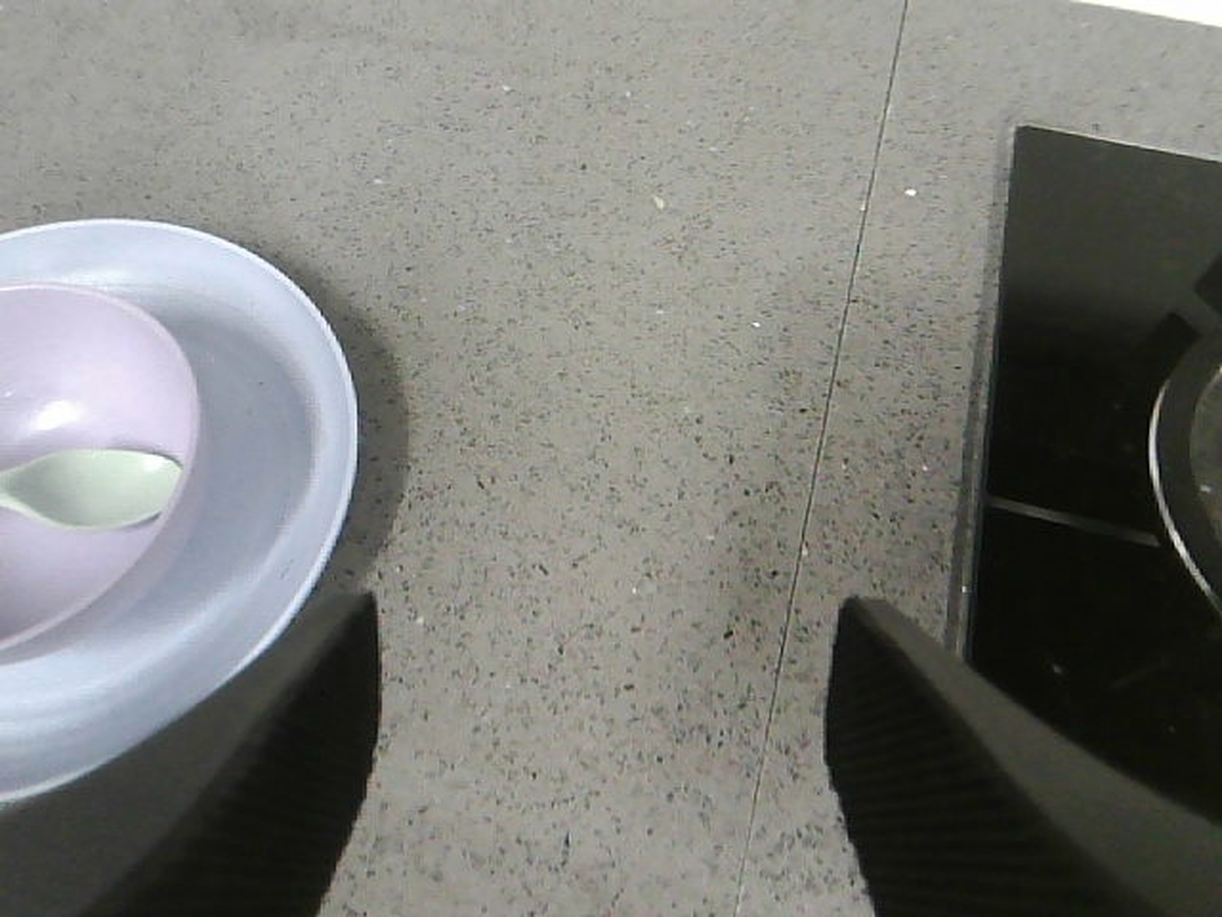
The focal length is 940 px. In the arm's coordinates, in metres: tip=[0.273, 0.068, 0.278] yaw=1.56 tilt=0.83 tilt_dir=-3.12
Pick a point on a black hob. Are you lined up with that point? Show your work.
Black hob: at (1098, 423)
Spot straight below the gripper: (612, 810)
Offset right in the image ≈ 0.187 m
Offset up in the image ≈ 0.143 m
Image right, in the arm's axes = (cos(yaw), sin(yaw)) = (cos(1.56), sin(1.56)) = (0.011, 1.000)
Image up, in the arm's axes = (-sin(yaw), cos(yaw)) = (-1.000, 0.011)
Move = offset right × image right + offset up × image up = 0.187 × (0.011, 1.000) + 0.143 × (-1.000, 0.011) = (-0.141, 0.189) m
New position = tip + move = (0.273, 0.068) + (-0.141, 0.189) = (0.132, 0.257) m
Length of the move = √((-0.141)² + 0.189²) = 0.236 m
Lined up (within 0.02 m)? 0.236 ≥ 0.02, so no
